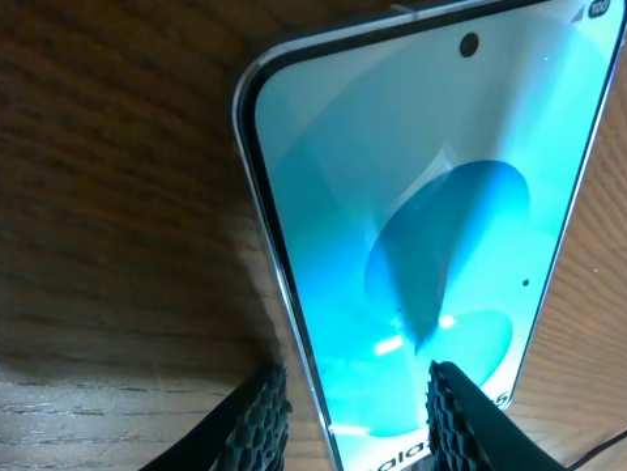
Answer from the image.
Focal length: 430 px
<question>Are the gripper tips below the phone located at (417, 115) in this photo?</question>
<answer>yes</answer>
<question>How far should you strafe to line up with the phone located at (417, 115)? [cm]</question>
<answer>right by 1.1 cm</answer>
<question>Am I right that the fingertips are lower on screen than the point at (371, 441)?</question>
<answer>no</answer>
